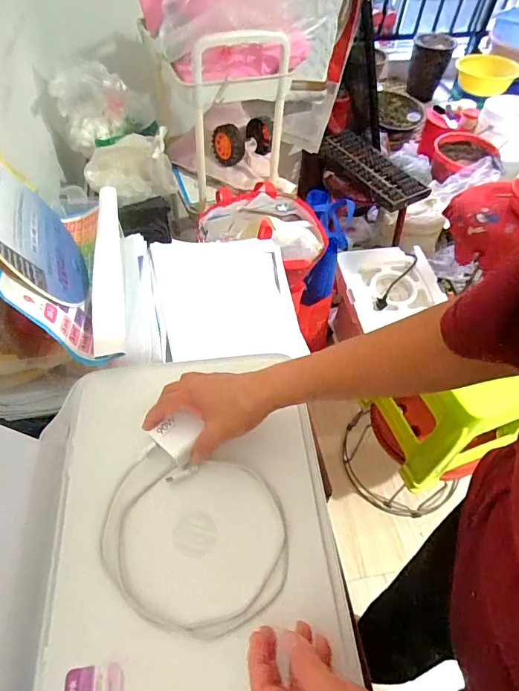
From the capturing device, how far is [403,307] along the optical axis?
133.0cm

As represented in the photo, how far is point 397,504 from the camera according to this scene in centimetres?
126.4

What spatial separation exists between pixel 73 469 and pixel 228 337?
1.250ft

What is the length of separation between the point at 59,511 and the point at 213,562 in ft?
0.555

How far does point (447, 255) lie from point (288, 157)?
2.469 feet

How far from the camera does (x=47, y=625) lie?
1.240 ft

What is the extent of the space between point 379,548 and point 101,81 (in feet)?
4.499

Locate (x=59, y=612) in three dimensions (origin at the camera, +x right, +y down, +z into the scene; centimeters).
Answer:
(-18.1, 24.2, 38.3)

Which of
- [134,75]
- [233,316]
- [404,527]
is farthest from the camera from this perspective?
[134,75]

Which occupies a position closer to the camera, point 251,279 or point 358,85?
point 251,279

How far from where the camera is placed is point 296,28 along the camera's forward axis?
2.823ft

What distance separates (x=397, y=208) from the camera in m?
1.348

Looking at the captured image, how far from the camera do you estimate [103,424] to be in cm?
47.8

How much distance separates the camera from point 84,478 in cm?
45.6

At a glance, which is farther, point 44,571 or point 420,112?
point 420,112

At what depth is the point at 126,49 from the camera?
128.1 centimetres

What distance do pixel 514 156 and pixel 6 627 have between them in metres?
2.455

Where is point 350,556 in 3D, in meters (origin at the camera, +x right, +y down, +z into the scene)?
(0.258, 0.596, 1.194)

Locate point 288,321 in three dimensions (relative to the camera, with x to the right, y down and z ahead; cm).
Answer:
(5.2, -4.4, 76.5)

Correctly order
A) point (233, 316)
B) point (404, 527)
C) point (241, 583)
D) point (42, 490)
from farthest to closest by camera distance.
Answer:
point (404, 527) > point (233, 316) > point (42, 490) > point (241, 583)

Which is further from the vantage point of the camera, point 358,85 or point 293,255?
point 358,85

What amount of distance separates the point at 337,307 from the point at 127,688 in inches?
57.58

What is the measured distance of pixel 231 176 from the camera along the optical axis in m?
1.080
